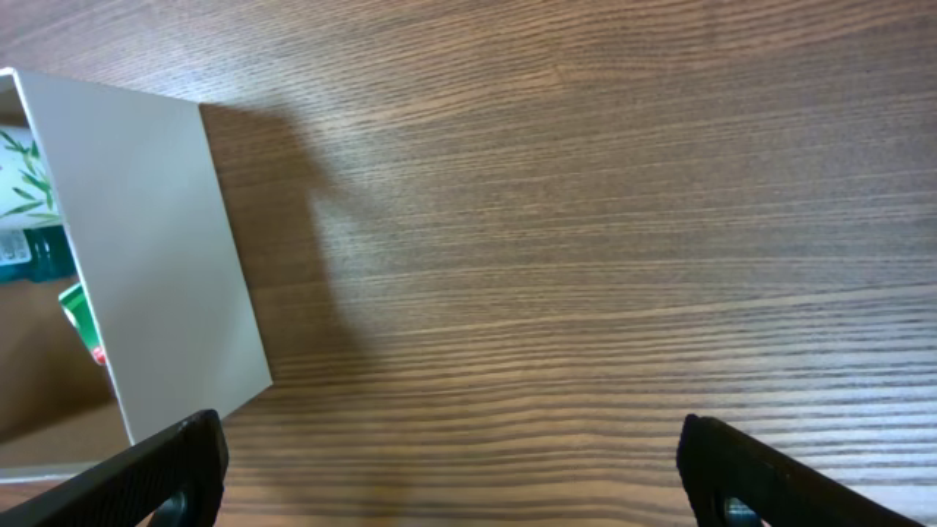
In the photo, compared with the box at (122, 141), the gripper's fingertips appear lower.
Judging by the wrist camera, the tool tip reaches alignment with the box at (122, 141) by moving up.
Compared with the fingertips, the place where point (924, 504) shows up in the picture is lower.
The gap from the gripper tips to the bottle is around 32.9cm.
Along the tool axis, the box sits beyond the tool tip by 16.4cm.
